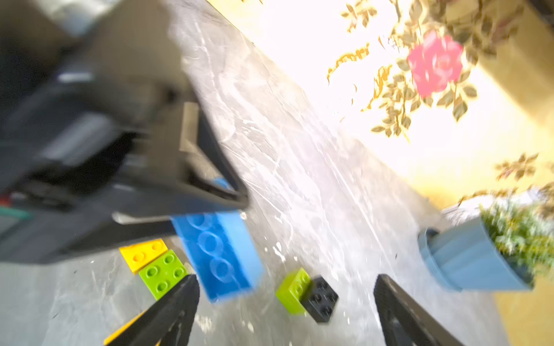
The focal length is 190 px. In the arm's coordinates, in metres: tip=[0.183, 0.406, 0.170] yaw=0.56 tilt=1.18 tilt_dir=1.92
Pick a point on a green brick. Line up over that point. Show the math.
Green brick: at (164, 272)
Where the gripper would land: (216, 312)
Error right in the image ≈ -0.060 m
Error up in the image ≈ 0.026 m
Image right, in the arm's axes = (cos(yaw), sin(yaw)) = (cos(0.56), sin(0.56)) = (0.847, 0.531)
Image up, in the arm's axes = (-sin(yaw), cos(yaw)) = (-0.531, 0.847)
Move = error right * image right + error up * image up = -0.060 * (0.847, 0.531) + 0.026 * (-0.531, 0.847) = (-0.065, -0.010) m
Target = tip + move = (0.183, 0.406) + (-0.065, -0.010) = (0.118, 0.396) m
Length of the move = sqrt((-0.065)^2 + (-0.010)^2) = 0.066 m
Lined up to begin with (within 0.02 m)? 0.066 >= 0.02, so no
